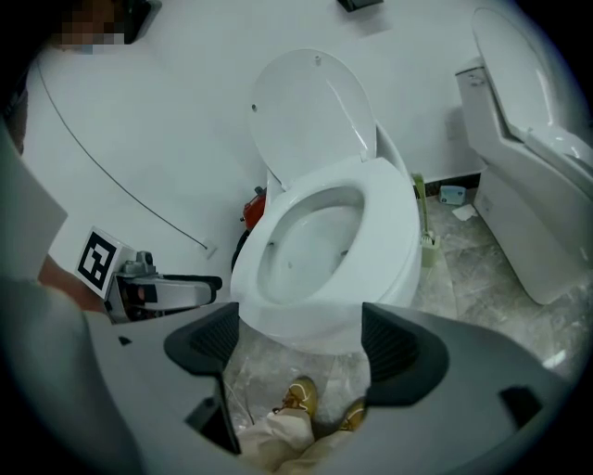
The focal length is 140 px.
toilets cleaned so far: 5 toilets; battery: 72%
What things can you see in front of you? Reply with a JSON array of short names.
["toilet", "second toilet", "black and white square marker", "tan shoes", "gripper jaws", "green object behind the toilet", "red object behind the toilet", "small blue object on the floor", "thin dark cable"]

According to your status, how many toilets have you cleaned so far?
5 toilets

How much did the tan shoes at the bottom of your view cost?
Can't tell from the photo.

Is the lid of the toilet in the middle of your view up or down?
It's up.

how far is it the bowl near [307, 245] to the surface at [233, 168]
82.5 centimetres

